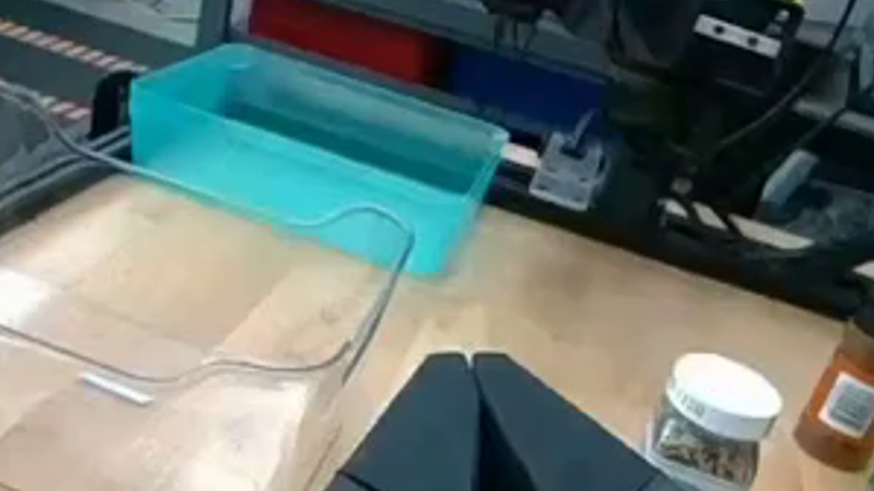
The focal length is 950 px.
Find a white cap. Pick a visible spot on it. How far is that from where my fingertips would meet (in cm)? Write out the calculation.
Where the fingertips would meet: at (461, 411), depth ≈ 11.0 cm
White cap: at (720, 393), depth ≈ 39.7 cm
Forward = object depth - fingertip depth = 39.7 - 11.0 = 28.7 cm
Right of the fingertips ≈ 13.6 cm
Down from the fingertips ≈ 4.3 cm
Distance = √(forward² + right² + down²) = √(28.7² + 13.6² + 4.3²) = 32.0 cm
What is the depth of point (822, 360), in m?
0.689
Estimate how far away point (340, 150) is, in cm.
82.7
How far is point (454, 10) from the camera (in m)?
2.367
